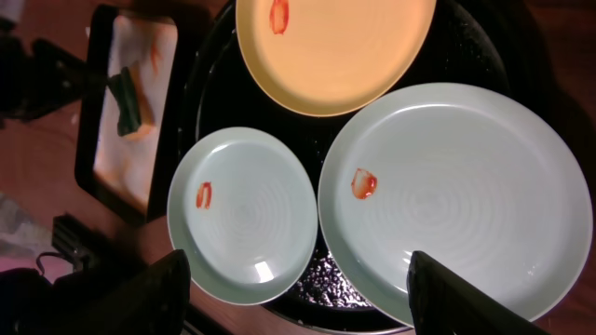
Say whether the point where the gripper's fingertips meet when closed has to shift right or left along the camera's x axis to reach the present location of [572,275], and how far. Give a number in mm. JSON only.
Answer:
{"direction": "right", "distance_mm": 166}

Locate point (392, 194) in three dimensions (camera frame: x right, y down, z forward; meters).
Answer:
(0.084, 0.025, 0.262)

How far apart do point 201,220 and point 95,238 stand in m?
0.295

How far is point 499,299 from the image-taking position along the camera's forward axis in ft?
0.724

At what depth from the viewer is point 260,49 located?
30.9 centimetres

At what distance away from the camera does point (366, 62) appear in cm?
26.2

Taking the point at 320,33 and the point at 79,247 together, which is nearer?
the point at 320,33

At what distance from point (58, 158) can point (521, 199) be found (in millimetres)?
717

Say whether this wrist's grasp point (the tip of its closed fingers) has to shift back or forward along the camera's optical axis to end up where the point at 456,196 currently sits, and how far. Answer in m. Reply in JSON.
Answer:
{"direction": "forward", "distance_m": 0.142}

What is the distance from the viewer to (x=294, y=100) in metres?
0.297

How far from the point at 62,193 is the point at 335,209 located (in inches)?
22.38

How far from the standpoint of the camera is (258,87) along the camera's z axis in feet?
1.078

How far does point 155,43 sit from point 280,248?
309 mm

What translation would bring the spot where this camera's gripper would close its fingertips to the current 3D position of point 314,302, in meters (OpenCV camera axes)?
(0.020, 0.107, 0.217)

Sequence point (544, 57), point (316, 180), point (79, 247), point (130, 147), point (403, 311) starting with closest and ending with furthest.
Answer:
point (544, 57) → point (403, 311) → point (316, 180) → point (130, 147) → point (79, 247)

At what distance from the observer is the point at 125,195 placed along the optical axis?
451 millimetres

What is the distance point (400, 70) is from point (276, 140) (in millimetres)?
130

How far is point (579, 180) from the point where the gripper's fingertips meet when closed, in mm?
185

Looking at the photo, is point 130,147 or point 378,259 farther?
point 130,147

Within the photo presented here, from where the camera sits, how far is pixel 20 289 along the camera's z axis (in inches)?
14.93

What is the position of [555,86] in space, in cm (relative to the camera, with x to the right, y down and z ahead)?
(18.1, -5.6, 20.8)

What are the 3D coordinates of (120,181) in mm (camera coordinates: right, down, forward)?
(-265, 24, 455)

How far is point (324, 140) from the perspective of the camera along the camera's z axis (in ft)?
0.972

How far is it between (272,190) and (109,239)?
1.170 ft

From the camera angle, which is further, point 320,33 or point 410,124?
point 320,33

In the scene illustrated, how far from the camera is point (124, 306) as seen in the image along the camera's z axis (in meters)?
0.062

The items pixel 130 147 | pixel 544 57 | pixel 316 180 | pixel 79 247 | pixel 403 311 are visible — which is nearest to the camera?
pixel 544 57
